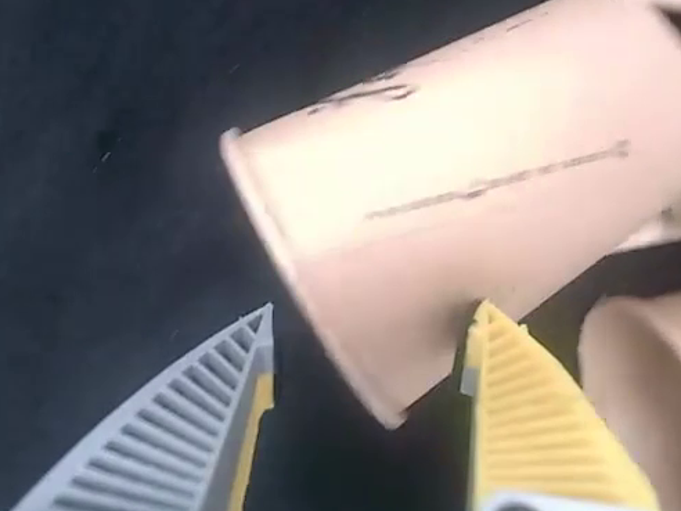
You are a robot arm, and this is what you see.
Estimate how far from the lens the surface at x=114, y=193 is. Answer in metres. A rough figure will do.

0.17m.

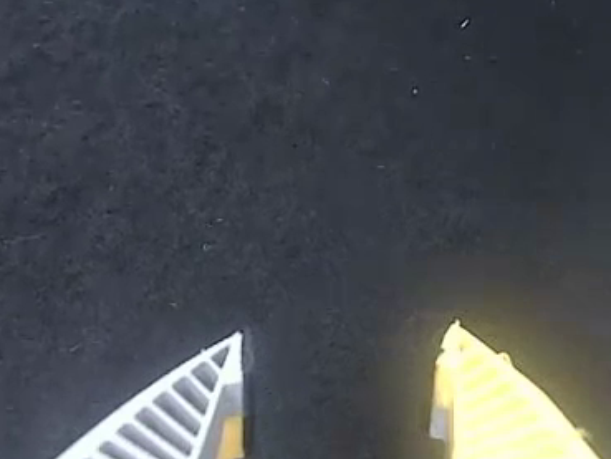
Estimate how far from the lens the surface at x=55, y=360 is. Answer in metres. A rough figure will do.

0.19m.

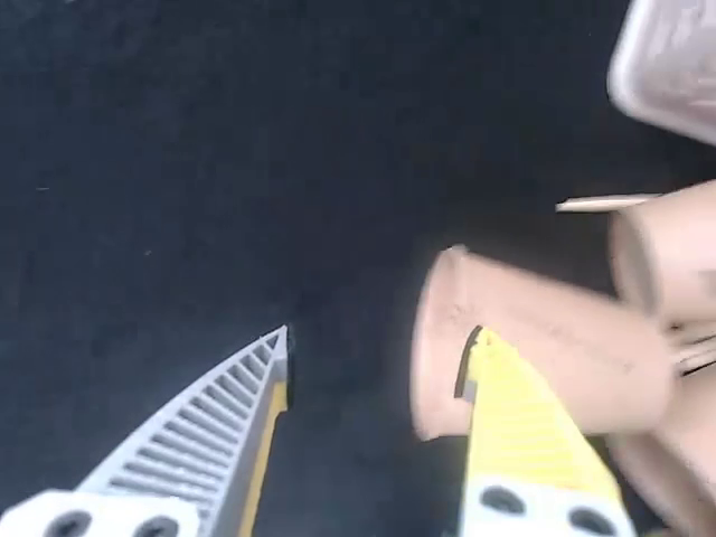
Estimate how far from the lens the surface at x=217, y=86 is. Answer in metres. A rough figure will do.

0.23m.

